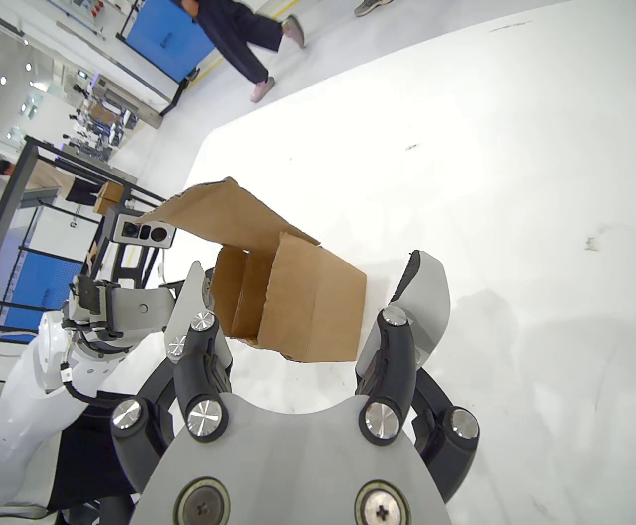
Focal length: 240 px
Of point (314, 13) and point (289, 320), the camera is closer to point (289, 320).
The distance from the camera to the carton at pixel (308, 299) comes out to 161 millimeters.
Of point (452, 318) and point (336, 159), nearest the camera position is point (452, 318).
The direct distance between the carton at pixel (308, 299) and point (289, 320) works out to 20 millimeters.
